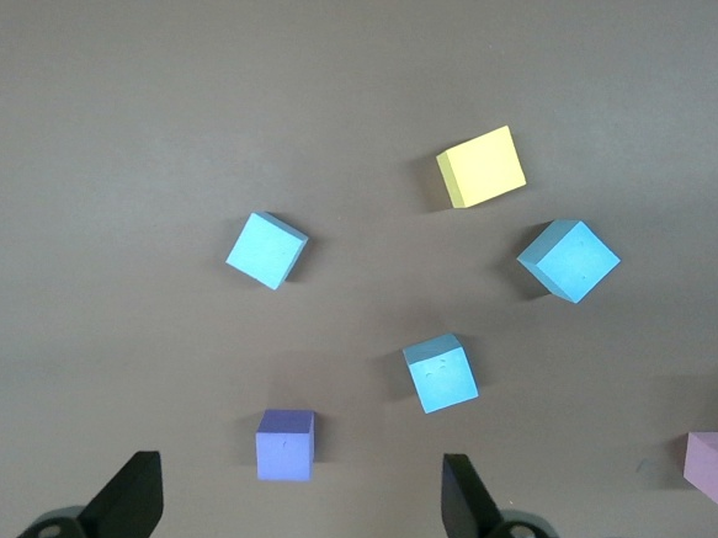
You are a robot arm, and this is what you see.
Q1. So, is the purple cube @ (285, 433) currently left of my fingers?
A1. Yes

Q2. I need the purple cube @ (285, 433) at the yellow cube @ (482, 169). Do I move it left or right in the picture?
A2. Right

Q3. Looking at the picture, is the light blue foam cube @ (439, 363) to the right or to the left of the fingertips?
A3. Right

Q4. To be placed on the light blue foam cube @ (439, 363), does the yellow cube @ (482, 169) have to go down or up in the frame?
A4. Down

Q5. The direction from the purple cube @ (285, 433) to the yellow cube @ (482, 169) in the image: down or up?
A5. Up

